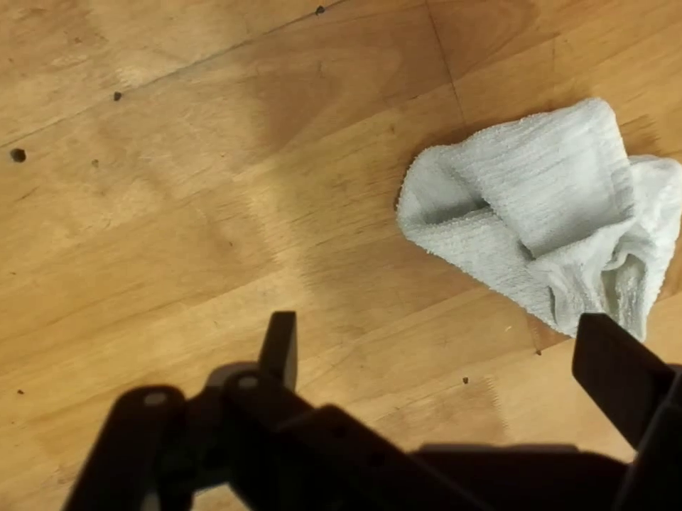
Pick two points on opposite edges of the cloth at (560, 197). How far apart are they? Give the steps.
Real size ≈ 14.1 cm
Endpoints: (501, 294), (614, 112)
Apparent size = √((614 − 501)² + (294 − 112)²) = 214 px
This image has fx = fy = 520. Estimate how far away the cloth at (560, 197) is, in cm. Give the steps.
Depth = focal length × real size / apparent size = 520 × 14.1 / 214 = 34.3 cm
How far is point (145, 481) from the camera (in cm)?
8.5
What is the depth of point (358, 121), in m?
0.362
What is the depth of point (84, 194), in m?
0.357
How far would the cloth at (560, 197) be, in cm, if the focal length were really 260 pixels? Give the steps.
Depth = focal length × real size / apparent size = 260 × 14.1 / 214 = 17.1 cm
